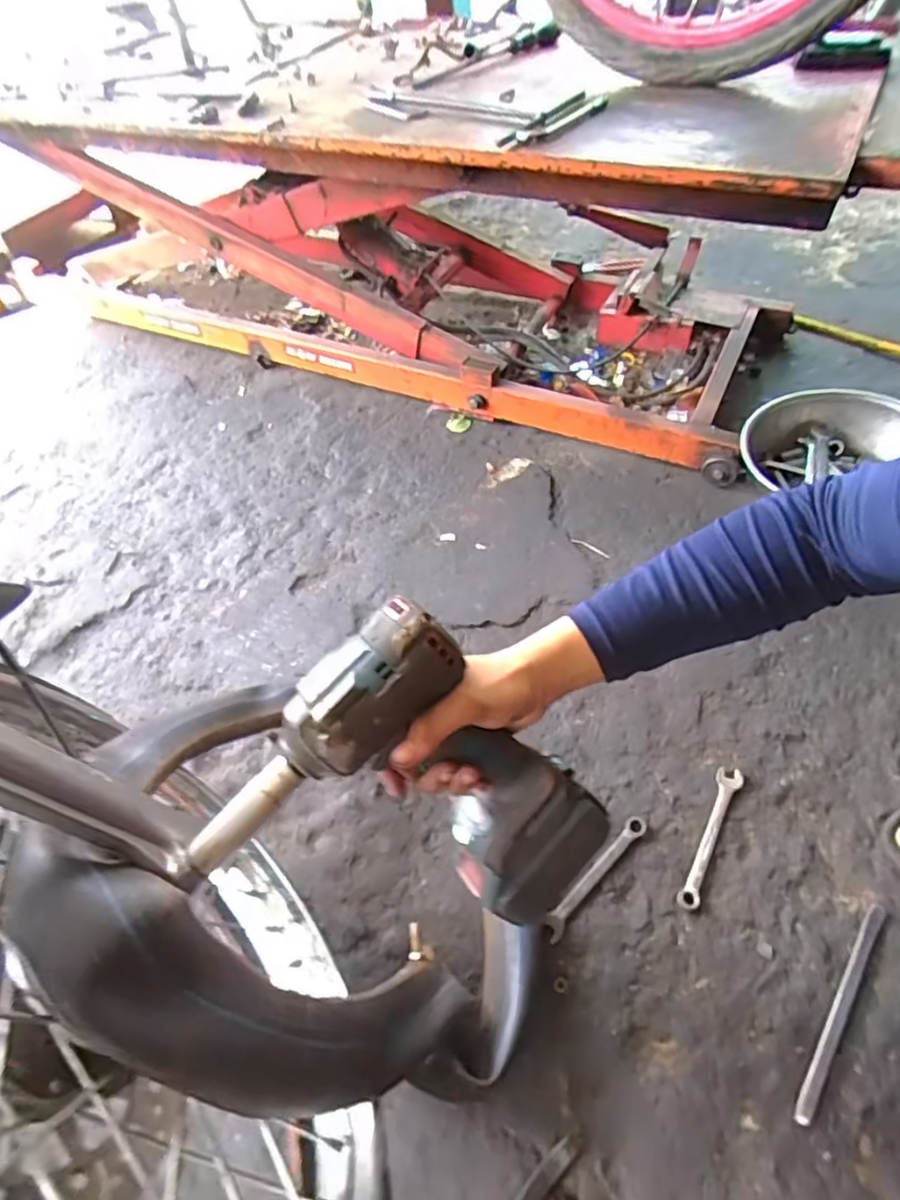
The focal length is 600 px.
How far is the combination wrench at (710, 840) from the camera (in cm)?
63.6
